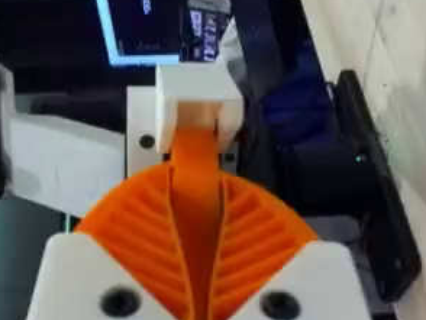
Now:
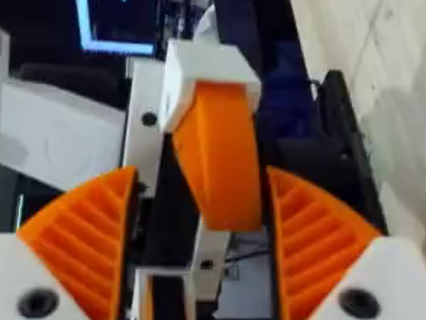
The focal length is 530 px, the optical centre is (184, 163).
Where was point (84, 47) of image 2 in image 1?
[113, 63]
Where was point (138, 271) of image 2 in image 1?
hidden
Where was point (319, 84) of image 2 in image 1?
[333, 85]
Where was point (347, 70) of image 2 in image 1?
[359, 68]
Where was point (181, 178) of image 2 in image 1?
hidden
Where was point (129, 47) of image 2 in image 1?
[157, 58]
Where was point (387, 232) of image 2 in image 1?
[411, 230]
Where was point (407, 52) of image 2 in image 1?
[413, 47]
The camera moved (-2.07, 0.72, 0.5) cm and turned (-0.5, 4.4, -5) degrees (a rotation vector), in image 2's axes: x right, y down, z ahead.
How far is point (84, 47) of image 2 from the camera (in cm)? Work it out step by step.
Match in image 1: (113, 63)
Lens distortion: small
With the camera's turn undone = (113, 63) rotated by (0.5, -4.4, 5) degrees = (80, 49)
Parallax in x = 80 − 84 = -4 px, too small to triangulate
Depth by eye ≈ 206.0 cm
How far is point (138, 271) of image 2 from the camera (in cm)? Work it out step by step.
Match in image 1: hidden, so can't triangulate
Depth by eye ≈ 30.5 cm
